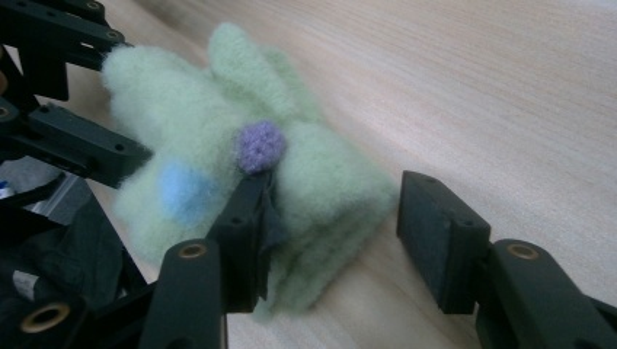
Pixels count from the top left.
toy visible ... 1
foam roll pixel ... No foam roll in view
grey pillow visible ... 0
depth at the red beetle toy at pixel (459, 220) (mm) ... Not in this picture
